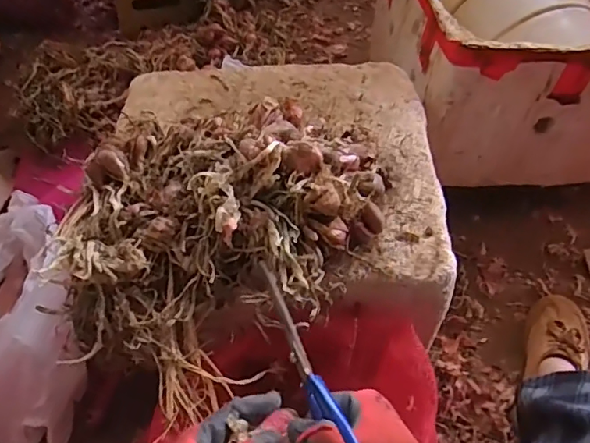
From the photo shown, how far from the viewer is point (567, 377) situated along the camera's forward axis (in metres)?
0.684

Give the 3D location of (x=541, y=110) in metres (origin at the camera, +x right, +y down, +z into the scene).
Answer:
(0.414, -0.187, 0.833)

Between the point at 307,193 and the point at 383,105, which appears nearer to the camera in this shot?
the point at 307,193

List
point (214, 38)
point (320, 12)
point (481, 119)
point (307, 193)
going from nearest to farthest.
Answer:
point (307, 193) < point (481, 119) < point (214, 38) < point (320, 12)

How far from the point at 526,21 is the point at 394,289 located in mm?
572

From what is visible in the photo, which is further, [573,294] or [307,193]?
[573,294]

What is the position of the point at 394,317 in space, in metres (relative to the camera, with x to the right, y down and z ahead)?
(0.122, 0.117, 0.608)

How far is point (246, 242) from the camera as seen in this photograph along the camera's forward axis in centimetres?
52.5

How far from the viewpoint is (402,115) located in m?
0.729

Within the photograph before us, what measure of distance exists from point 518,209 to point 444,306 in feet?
1.591

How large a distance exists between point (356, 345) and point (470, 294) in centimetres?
38.8

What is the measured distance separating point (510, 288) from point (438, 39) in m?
0.469

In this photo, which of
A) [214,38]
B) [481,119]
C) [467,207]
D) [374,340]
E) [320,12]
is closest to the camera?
[374,340]

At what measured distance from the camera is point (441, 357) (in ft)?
2.650

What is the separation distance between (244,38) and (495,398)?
0.917m

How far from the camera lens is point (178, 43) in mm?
1154

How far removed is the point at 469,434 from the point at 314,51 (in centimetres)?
101.0

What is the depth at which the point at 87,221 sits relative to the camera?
1.849 feet

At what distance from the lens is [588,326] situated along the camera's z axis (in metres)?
0.888

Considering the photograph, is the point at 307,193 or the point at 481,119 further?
the point at 481,119

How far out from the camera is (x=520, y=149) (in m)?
0.913

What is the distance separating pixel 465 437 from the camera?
753mm

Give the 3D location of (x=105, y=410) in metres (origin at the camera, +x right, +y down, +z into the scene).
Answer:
(-0.303, 0.303, 0.796)
